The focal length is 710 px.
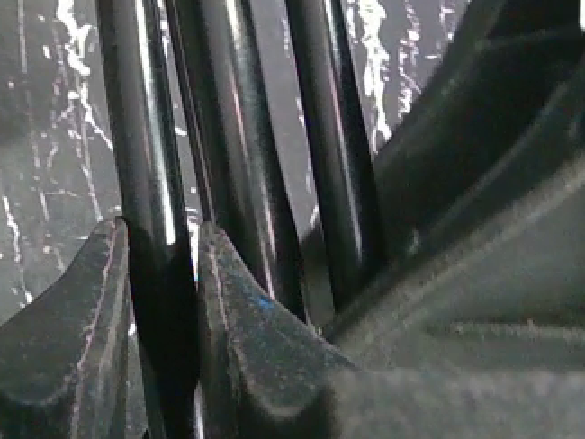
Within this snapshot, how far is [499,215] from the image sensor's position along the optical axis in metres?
0.13

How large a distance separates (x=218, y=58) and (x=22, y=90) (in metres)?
0.11

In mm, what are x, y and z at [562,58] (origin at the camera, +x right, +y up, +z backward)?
(58, 35, -160)

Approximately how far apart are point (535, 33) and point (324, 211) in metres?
0.06

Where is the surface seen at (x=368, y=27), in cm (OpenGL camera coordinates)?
(4.3, 11.2, -41.5)

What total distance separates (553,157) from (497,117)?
0.04m

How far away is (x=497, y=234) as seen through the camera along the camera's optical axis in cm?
12.8

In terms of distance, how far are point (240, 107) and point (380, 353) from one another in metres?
0.06

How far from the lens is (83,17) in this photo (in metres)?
0.25

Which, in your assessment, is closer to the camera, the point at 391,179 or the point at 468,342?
the point at 468,342

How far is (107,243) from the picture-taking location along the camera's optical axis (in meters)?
0.13

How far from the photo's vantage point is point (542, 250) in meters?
0.13

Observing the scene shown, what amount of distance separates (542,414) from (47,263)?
0.24 m

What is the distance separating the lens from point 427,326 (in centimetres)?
14.0

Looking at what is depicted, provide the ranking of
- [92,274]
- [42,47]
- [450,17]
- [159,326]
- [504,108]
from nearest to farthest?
[92,274] → [159,326] → [504,108] → [42,47] → [450,17]

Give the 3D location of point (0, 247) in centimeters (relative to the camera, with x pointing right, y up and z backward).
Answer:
(-10.2, -1.0, -23.8)

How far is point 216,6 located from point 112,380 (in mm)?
96

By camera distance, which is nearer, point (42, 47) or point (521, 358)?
point (521, 358)

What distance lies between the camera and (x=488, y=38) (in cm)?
15.8

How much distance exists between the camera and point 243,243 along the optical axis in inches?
5.96

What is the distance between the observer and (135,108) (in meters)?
0.14

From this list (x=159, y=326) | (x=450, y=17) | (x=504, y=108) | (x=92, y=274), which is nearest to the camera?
(x=92, y=274)

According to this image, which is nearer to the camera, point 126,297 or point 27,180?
point 126,297
